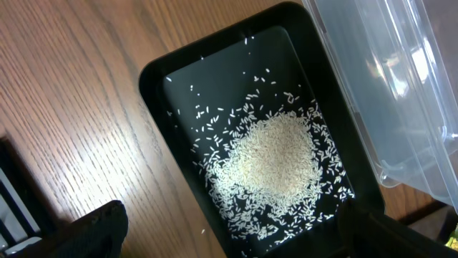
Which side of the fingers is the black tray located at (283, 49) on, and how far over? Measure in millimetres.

right 61 millimetres

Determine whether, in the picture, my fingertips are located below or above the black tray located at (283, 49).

below

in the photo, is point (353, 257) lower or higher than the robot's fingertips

lower

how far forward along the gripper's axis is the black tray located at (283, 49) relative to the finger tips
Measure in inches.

8.3 inches

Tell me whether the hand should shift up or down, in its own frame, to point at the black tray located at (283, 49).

up

